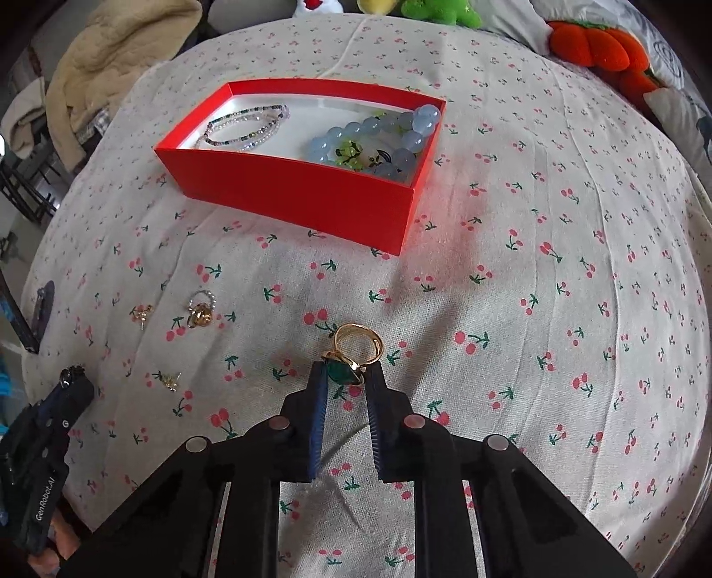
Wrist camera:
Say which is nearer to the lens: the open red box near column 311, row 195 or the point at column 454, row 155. the open red box near column 311, row 195
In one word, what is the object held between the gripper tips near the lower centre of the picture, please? Ring
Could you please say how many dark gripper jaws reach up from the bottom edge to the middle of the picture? There are two dark gripper jaws.
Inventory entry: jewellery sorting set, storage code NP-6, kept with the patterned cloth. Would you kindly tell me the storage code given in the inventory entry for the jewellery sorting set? NP-6
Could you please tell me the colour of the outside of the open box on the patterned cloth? Bright red
